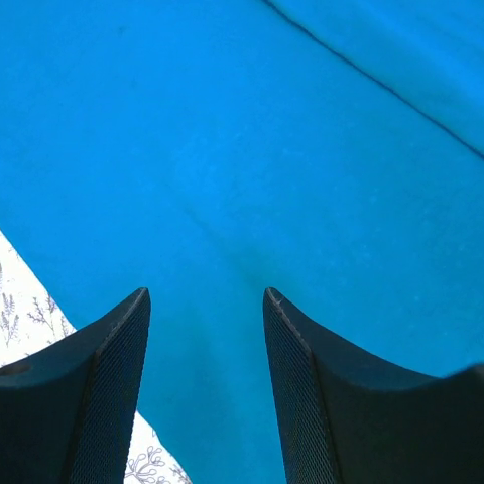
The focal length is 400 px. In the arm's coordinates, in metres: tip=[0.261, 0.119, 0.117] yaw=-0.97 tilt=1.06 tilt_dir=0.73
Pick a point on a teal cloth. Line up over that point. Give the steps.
Teal cloth: pixel (187, 150)
Going straight down, the gripper lands at: (244, 304)
Error right in the picture ~ -0.037 m
Error up in the picture ~ 0.104 m
Picture right, in the arm's axes = (cos(yaw), sin(yaw)) = (cos(-0.97), sin(-0.97)) = (0.565, -0.825)
Picture up, in the arm's axes = (-sin(yaw), cos(yaw)) = (0.825, 0.565)
Move = error right * picture right + error up * picture up = -0.037 * (0.565, -0.825) + 0.104 * (0.825, 0.565) = (0.065, 0.089) m
Goal = tip + move = (0.261, 0.119) + (0.065, 0.089) = (0.326, 0.208) m
Length of the move = sqrt(0.065**2 + 0.089**2) = 0.110 m
Lined up before the move (within 0.02 m)? 0.110 >= 0.02, so no
